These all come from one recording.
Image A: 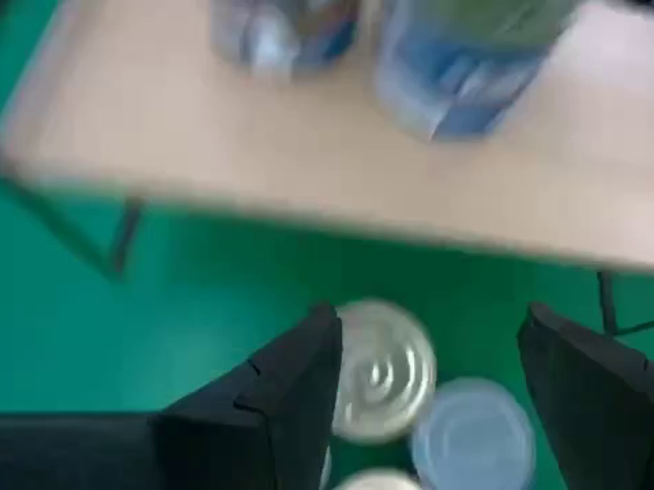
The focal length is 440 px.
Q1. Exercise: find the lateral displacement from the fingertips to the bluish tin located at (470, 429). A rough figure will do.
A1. right: 44 mm

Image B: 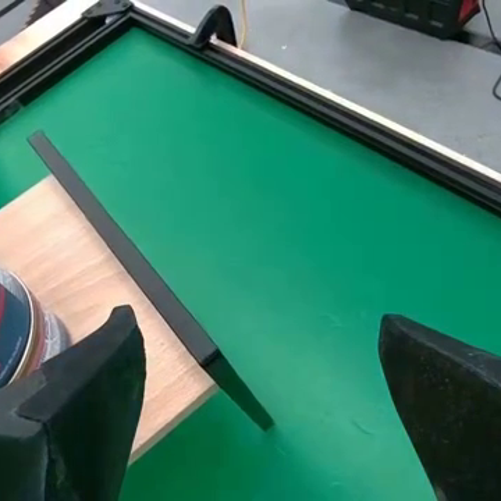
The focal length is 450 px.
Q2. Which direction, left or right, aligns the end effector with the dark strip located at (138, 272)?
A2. left

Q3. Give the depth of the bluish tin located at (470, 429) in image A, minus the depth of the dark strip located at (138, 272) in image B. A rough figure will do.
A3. 69 mm

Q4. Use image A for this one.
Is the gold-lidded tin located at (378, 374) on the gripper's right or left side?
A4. left

